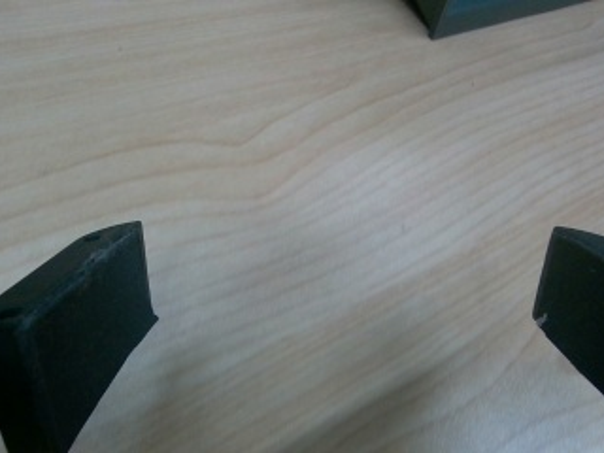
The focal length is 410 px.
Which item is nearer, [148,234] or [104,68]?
[148,234]

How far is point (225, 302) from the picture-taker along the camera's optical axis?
0.395ft

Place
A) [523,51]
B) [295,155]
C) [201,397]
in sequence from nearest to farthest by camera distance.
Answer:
[201,397] < [295,155] < [523,51]

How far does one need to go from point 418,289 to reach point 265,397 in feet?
0.19

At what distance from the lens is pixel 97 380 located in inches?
2.76

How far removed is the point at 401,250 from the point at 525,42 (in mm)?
151

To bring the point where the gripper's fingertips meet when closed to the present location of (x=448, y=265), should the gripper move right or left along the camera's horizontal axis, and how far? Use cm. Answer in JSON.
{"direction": "right", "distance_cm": 3.8}

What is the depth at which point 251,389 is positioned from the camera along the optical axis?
4.28 inches

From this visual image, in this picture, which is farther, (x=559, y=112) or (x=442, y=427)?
(x=559, y=112)

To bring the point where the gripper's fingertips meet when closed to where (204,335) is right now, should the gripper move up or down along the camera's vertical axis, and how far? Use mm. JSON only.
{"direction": "down", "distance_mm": 23}

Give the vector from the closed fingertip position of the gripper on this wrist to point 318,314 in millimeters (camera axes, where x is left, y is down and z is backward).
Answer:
(5, 18, -8)

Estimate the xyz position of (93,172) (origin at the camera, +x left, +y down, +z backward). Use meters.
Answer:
(0.071, -0.018, -0.139)

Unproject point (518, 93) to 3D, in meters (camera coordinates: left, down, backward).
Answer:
(-0.099, -0.061, -0.186)

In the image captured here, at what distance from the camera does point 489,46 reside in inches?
8.04

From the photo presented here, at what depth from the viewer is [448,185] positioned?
6.02 inches

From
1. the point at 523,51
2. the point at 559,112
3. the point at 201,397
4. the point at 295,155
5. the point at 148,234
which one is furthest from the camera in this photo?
the point at 523,51

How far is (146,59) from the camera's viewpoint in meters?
0.17

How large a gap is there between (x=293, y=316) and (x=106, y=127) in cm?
9.8

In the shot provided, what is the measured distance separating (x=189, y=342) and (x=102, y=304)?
0.05m

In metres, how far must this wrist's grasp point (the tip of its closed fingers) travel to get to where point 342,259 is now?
0.02

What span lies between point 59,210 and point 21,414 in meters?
0.09

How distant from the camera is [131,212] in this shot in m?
0.13

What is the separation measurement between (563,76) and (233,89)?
15.9 cm

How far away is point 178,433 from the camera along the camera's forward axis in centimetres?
10.2

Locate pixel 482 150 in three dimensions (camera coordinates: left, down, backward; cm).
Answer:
(-7.3, -3.1, -16.5)

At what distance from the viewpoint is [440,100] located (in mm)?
178
